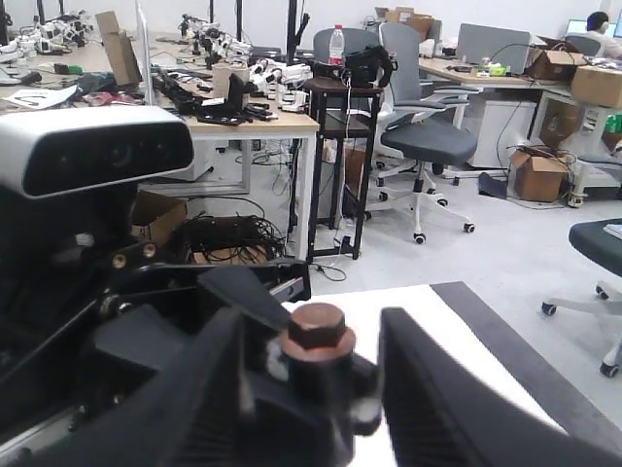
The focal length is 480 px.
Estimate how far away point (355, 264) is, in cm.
227.4
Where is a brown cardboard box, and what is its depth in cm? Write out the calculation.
Pixel: (597, 87)
Endpoints: (595, 104), (601, 68)
Apparent size = √((601 − 595)² + (104 − 68)²) = 36 px
Real size ≈ 21.4 cm
Depth = focal length × real size / apparent size = 480 × 21.4 / 36 = 285.3 cm
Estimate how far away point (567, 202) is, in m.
3.161
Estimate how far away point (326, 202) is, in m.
2.509
